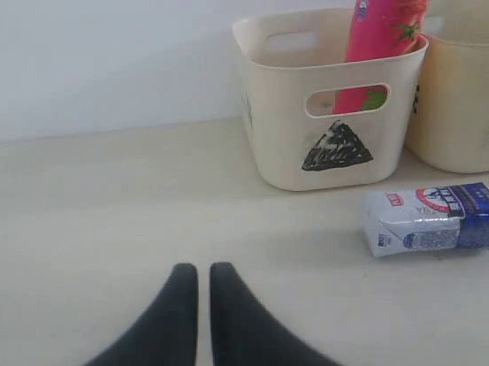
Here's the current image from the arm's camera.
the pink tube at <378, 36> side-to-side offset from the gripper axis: right 16 centimeters
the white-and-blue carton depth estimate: 35 centimeters
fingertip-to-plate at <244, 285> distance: no plate visible
